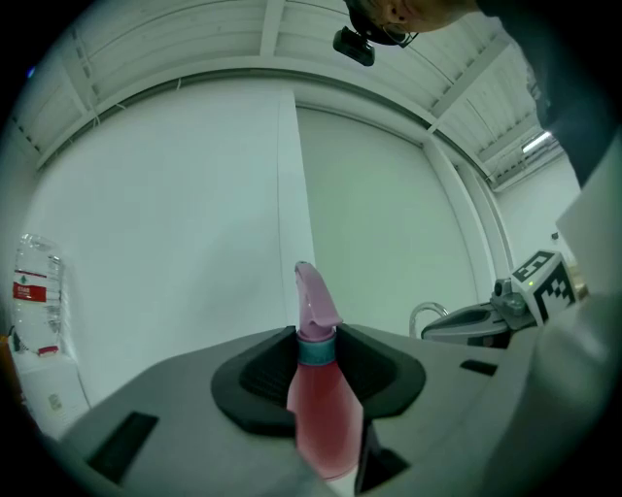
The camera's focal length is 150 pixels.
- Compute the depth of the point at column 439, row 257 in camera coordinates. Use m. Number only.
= 0.805
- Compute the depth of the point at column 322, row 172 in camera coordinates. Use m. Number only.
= 0.711
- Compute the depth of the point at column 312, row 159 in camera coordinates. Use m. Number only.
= 0.725
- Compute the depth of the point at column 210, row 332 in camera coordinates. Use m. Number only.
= 0.283
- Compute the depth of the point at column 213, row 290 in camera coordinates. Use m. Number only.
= 0.314
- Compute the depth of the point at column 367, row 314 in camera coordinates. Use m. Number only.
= 0.542
